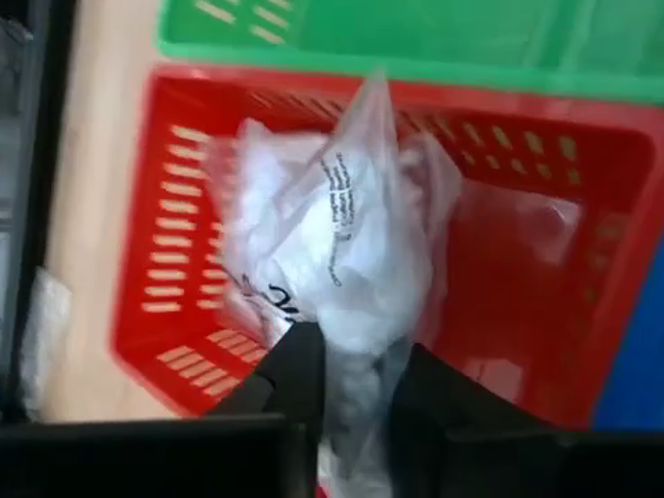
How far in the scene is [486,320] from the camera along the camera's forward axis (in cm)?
14.8

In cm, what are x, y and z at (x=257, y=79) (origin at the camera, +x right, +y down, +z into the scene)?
(-2.2, -4.9, 12.9)

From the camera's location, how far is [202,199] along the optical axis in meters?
0.18

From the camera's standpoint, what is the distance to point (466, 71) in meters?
0.10

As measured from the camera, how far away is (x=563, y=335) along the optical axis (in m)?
0.14

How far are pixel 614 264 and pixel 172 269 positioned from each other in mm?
147

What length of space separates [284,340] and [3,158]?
282.0 centimetres

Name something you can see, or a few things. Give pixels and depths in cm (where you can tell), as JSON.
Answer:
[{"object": "red tray", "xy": [520, 345], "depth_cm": 14.3}, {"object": "clear plastic packet", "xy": [339, 237]}]

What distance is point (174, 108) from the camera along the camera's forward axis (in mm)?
159

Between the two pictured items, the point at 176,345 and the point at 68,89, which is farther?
the point at 68,89

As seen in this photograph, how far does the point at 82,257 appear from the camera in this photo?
28.3 centimetres

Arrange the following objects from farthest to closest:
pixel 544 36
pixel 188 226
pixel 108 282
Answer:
1. pixel 108 282
2. pixel 188 226
3. pixel 544 36

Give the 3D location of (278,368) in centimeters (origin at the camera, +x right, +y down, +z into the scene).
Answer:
(-0.9, 2.0, 7.6)

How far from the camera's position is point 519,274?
14.2 cm

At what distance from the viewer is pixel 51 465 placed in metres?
0.04

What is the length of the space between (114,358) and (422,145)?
5.35 inches

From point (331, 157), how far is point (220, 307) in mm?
118
